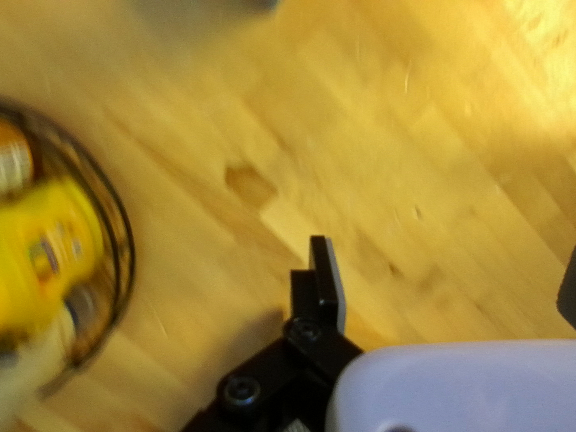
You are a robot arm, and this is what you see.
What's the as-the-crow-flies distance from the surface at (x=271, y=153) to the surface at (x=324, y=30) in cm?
10.3 cm.
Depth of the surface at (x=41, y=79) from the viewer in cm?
32.3 cm.
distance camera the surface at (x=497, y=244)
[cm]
39.1 cm.
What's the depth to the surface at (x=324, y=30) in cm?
33.0 cm.
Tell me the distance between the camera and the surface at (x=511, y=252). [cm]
39.5 cm.
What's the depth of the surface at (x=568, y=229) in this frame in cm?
39.3 cm.
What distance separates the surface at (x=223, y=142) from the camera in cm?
34.7 cm.
